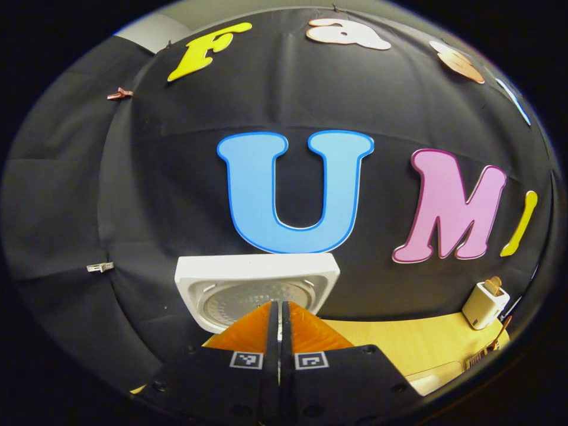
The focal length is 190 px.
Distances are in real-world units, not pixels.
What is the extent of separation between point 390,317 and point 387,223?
41.3cm

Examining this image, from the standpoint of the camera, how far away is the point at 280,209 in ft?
1.268

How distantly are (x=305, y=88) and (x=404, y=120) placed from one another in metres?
0.208

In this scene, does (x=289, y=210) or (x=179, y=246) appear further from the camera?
(x=179, y=246)

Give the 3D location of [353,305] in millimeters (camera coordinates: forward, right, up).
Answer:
(457, 200, -296)

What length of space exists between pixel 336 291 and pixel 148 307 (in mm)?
647

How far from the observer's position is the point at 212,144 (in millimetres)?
376

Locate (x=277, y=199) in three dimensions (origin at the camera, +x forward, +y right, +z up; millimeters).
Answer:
(381, -14, 30)

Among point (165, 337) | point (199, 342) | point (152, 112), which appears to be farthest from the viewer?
point (199, 342)

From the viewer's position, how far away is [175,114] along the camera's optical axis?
0.372 m

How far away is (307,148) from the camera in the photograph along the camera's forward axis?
33.7 centimetres

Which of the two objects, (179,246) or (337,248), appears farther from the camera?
(179,246)

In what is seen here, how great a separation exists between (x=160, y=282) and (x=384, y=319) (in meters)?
0.778

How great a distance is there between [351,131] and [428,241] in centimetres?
31.4

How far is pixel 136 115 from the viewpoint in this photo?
0.392 m

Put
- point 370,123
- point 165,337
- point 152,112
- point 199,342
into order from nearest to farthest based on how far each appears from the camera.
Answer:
point 370,123
point 152,112
point 165,337
point 199,342

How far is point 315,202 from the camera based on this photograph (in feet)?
1.203

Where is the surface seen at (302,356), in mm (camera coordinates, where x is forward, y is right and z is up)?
(61, 8, -71)

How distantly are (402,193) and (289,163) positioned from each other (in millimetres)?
232

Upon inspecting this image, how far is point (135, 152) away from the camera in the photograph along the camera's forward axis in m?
0.430

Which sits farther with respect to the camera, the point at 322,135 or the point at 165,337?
the point at 165,337

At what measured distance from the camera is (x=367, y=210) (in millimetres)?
347

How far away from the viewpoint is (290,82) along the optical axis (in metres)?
0.300
